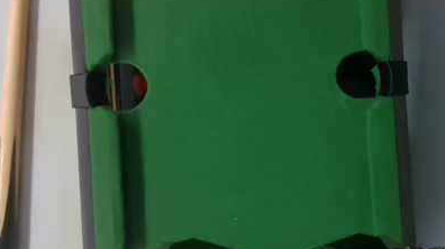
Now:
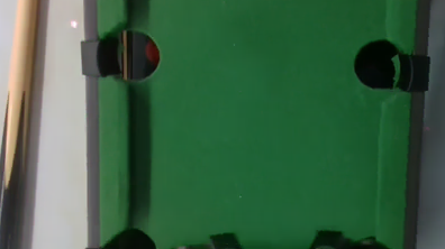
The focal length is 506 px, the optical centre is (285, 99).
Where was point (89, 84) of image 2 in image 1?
[79, 118]
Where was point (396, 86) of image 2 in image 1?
[378, 95]
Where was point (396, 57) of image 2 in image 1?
[375, 68]
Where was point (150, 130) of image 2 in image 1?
[141, 159]
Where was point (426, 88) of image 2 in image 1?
[406, 91]
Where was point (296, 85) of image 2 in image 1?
[281, 102]
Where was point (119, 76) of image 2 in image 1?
[108, 108]
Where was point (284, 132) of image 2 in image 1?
[275, 149]
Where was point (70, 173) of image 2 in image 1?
[63, 216]
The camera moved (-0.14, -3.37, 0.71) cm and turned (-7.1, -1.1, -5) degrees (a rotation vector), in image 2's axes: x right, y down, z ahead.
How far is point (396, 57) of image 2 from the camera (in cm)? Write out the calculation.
Match in image 1: (375, 68)
Lens distortion: small
With the camera's turn undone = (375, 68) rotated by (7.1, 1.1, 5) degrees = (392, 13)
Parallax in y = 13 − 57 = -44 px
Pixels from centre = 13 − 99 = -86 px
Depth = (focal length × move down − pixels from centre × move ahead) / parallax = (506 × (-3.37) − (-86) × 0.71) / (-44) = (-1705.22 − (-61.06)) / (-44) = -1644.16 / (-44) = 37.4 cm
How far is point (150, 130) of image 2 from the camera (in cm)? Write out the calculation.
Match in image 1: (141, 159)
Lens distortion: small
With the camera's turn undone = (141, 159) rotated by (7.1, 1.1, 5) degrees = (150, 84)
Parallax in y = 84 − 130 = -46 px
Pixels from centre = 84 − 99 = -15 px
Depth = (focal length × move down − pixels from centre × move ahead) / parallax = (506 × (-3.37) − (-15) × 0.71) / (-46) = (-1705.22 − (-10.65)) / (-46) = -1694.57 / (-46) = 36.8 cm
